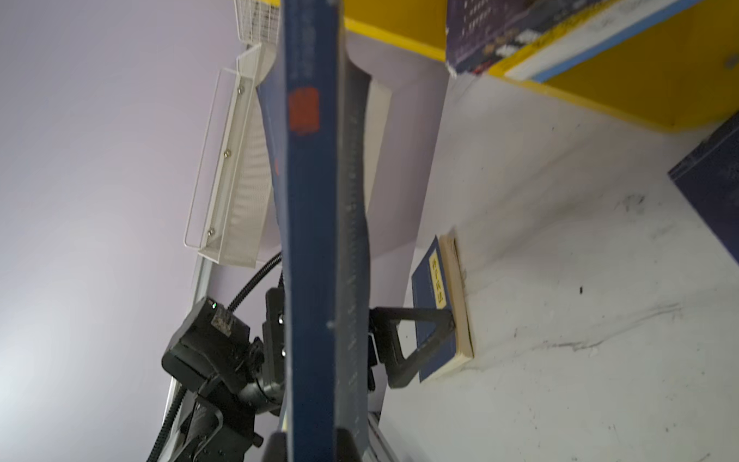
Operator: how much further back is the spot at (421, 283) compared to the spot at (642, 178)
Report lengths in centimetres. Format: JSON
Robot: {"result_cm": 29.9}
Operator: Which one is deeper in the image, the spot at (319, 461) or the spot at (82, 271)? Format: JSON
Robot: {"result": "spot at (82, 271)"}
Operator: i need the depth for the spot at (124, 207)
Report lengths in centimetres. Format: JSON
Robot: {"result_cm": 60.7}
Operator: what depth is the spot at (519, 328) at
Report lengths in centimetres. Format: JSON
Robot: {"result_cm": 44.2}
Operator: Does the spot at (140, 233) lie beyond 30 cm of the camera? Format: JSON
Robot: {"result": true}
